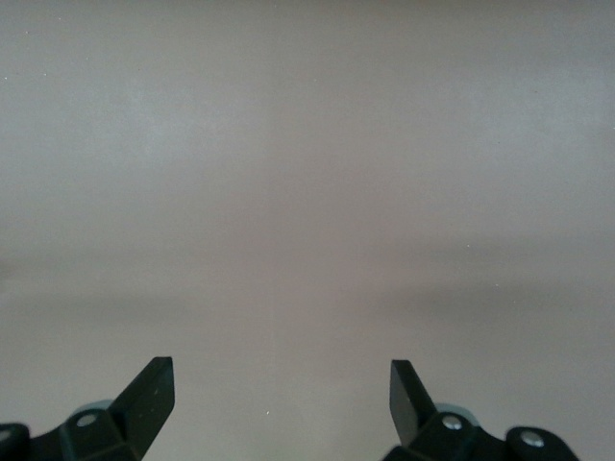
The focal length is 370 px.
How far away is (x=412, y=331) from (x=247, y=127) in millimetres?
406

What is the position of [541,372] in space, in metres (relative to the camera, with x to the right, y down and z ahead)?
(0.376, 0.228, 0.597)

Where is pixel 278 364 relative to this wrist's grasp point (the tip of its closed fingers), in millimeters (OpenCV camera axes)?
(-41, 156, 440)

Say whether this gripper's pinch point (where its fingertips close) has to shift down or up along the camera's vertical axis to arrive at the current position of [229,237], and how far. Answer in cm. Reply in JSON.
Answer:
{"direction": "up", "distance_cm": 5.1}

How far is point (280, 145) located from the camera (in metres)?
0.546

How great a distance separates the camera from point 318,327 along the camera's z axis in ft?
1.940

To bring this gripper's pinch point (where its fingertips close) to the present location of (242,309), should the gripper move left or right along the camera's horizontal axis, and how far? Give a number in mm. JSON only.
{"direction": "left", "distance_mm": 96}

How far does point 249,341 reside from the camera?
597mm

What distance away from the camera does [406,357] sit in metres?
0.598

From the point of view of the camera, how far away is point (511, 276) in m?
0.573

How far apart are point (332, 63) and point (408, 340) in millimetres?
436

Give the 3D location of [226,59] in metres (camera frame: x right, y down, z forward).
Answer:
(-0.119, -0.247, 0.527)

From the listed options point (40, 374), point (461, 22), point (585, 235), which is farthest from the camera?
point (40, 374)

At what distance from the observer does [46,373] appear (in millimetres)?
611

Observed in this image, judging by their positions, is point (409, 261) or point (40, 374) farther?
point (40, 374)

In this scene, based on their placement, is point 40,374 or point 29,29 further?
point 40,374

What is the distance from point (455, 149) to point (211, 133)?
35.7 cm

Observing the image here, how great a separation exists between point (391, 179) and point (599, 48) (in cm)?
33.7

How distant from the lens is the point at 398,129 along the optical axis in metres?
0.540

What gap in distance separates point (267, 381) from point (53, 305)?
36.6cm

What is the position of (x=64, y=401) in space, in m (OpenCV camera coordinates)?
(-0.413, 0.286, 0.620)

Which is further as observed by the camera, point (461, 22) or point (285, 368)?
point (285, 368)

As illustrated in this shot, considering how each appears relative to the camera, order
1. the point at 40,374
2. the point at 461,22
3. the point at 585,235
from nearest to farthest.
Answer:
the point at 461,22
the point at 585,235
the point at 40,374

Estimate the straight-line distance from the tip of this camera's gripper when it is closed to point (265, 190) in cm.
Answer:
41.5

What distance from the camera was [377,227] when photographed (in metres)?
0.564

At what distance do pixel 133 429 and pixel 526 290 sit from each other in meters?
0.605

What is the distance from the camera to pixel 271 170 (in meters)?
0.552
